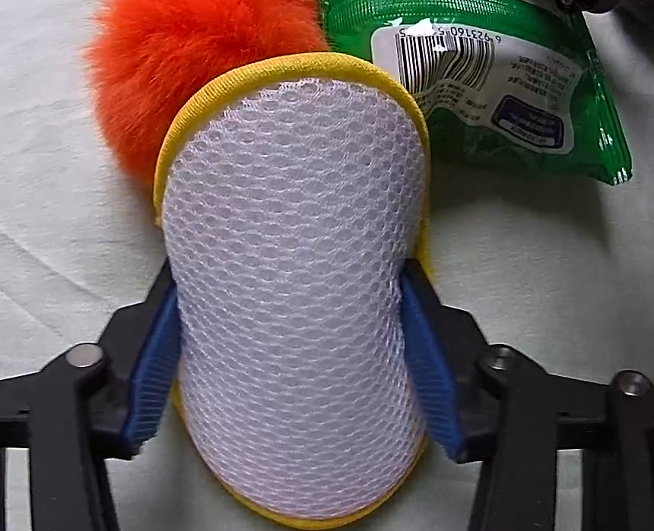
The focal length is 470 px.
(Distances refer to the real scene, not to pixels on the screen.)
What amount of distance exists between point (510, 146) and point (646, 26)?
0.117 metres

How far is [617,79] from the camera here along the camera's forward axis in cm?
14.1

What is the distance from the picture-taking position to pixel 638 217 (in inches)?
5.16

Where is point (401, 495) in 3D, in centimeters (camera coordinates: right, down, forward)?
(1.9, 6.0, 11.0)

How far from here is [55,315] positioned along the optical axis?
0.107 m

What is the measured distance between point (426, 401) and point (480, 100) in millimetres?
70

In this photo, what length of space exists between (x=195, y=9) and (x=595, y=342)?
0.135 m

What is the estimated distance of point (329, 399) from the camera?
3.62 inches

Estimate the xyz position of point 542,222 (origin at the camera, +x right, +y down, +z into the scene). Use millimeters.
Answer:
(63, -10, 127)

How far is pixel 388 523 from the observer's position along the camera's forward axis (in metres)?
0.108

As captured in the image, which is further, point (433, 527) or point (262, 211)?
point (433, 527)

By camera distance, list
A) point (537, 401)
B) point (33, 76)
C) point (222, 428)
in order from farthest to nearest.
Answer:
1. point (33, 76)
2. point (222, 428)
3. point (537, 401)

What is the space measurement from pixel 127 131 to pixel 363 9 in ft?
0.201

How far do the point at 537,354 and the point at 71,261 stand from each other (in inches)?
4.96

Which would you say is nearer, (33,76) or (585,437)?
(585,437)

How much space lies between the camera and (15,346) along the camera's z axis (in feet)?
0.341

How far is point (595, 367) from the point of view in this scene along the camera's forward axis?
12.1cm

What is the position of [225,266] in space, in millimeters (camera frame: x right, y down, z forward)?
(-19, 0, 90)

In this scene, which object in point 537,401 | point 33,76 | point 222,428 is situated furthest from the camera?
point 33,76

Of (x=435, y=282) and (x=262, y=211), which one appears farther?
(x=435, y=282)

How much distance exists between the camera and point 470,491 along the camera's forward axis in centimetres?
11.1

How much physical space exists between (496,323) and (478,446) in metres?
0.054

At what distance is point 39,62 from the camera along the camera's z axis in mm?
118
